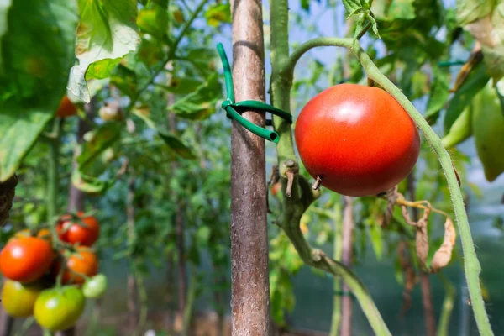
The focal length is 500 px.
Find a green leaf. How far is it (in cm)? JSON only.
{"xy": [465, 94], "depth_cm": 39.2}
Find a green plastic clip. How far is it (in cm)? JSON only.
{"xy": [247, 105], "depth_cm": 30.5}
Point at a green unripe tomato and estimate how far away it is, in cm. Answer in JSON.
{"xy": [59, 307], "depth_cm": 50.0}
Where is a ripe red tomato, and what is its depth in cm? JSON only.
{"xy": [356, 139], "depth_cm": 29.2}
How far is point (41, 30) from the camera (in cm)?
22.5
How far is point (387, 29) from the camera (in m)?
0.398
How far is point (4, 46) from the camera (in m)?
0.220
